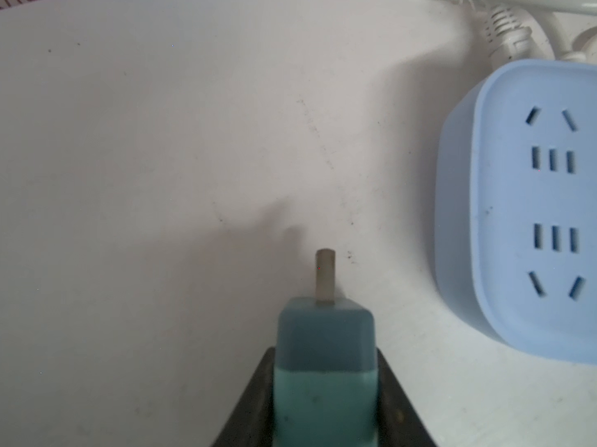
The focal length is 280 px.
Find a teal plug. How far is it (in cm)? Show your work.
Location: (305, 406)
Opposite edges: (275, 351), (376, 351)
Size in the image = 376 − 275 = 101 px
Physical size ≈ 2.7 cm
Depth = focal length × physical size / size in the image = 280 × 2.7 / 101 = 7.5 cm
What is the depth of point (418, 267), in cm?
11.8
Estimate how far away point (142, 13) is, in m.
0.140
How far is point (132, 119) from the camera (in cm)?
12.6
